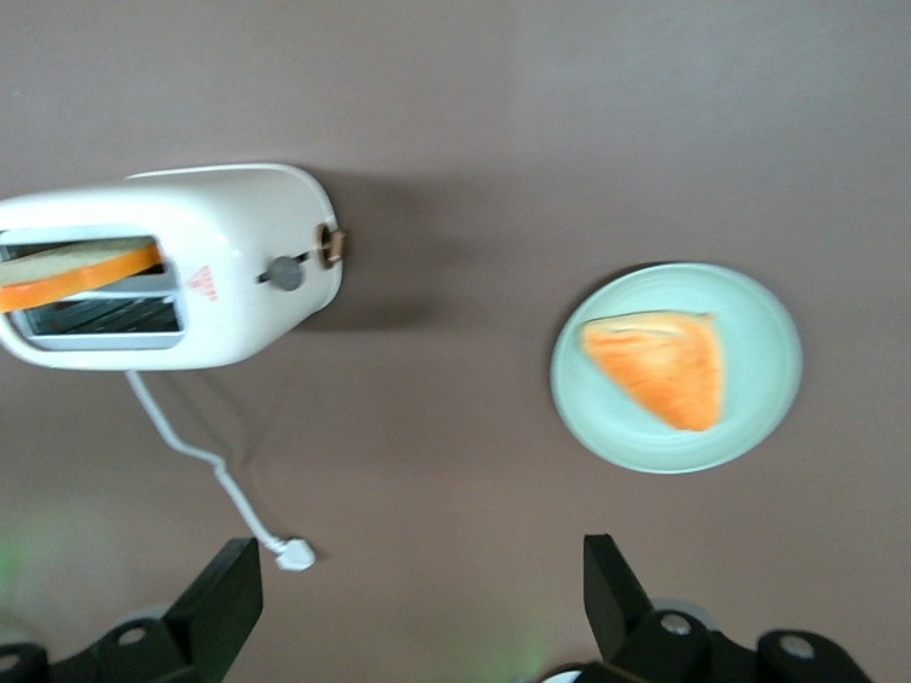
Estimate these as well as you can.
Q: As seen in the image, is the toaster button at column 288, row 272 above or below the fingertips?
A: above
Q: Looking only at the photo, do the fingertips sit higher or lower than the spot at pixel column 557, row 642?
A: higher
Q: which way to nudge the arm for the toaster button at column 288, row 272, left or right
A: left
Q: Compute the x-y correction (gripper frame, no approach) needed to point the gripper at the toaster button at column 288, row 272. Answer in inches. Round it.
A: left 4, then up 3
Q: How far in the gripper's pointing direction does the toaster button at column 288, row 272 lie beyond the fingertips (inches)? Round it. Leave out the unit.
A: 9
